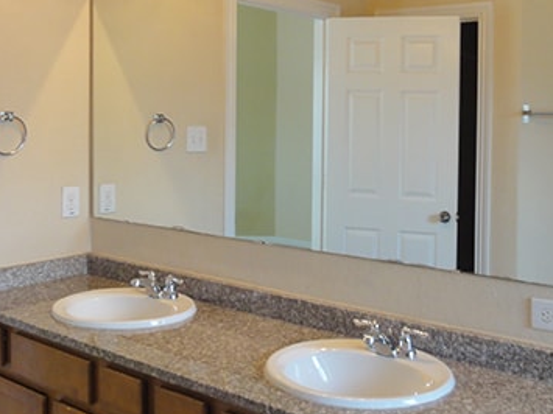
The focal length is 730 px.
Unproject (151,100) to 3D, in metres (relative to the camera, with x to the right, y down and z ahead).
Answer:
(-0.46, -0.40, 2.81)

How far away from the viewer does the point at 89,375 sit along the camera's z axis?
208 cm

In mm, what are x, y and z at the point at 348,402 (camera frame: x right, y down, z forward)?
(150, 410, 1519)

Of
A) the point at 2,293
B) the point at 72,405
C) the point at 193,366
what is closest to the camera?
the point at 193,366

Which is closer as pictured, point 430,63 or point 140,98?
point 430,63

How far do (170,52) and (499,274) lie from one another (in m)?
1.52

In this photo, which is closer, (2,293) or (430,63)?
(430,63)

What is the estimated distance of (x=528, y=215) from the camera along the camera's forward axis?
1761mm

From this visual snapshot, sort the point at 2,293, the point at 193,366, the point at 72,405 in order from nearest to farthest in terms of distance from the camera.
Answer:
the point at 193,366
the point at 72,405
the point at 2,293

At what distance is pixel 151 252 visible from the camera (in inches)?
109

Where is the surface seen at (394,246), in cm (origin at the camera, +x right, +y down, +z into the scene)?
(33, 11, 203)

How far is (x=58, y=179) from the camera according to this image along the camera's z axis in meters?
2.90

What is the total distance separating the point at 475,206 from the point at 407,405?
596mm

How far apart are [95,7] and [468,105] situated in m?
1.67

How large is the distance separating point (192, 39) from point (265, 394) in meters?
1.47

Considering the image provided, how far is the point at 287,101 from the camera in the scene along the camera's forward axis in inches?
92.2

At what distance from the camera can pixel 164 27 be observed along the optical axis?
2.74 meters

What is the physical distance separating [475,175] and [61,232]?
1717 mm

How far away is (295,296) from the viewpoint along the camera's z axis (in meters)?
2.26

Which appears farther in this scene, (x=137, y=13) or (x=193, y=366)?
(x=137, y=13)

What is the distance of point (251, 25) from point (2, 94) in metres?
0.94

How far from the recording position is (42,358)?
2249 millimetres

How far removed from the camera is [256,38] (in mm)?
2444
